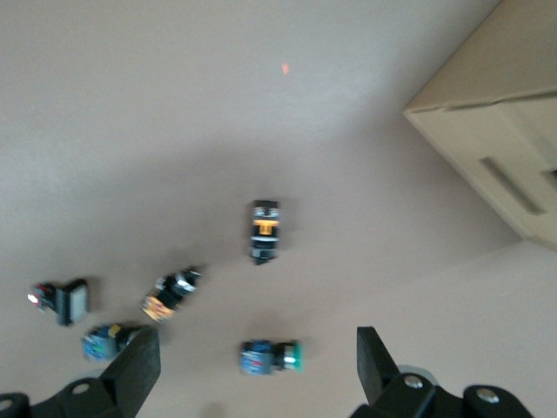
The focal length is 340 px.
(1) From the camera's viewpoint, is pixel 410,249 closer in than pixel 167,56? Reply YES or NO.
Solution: NO
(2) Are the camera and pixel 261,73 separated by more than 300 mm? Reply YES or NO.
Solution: YES
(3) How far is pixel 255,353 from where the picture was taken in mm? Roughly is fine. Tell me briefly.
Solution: Maybe 434 mm.
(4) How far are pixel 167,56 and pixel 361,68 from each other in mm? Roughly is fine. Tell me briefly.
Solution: Around 219 mm.
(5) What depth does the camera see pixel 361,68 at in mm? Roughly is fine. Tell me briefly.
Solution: Around 383 mm.
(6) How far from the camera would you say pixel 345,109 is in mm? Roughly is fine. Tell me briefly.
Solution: 393 mm from the camera.
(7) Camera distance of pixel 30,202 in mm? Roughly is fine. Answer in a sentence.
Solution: I'd say 403 mm.
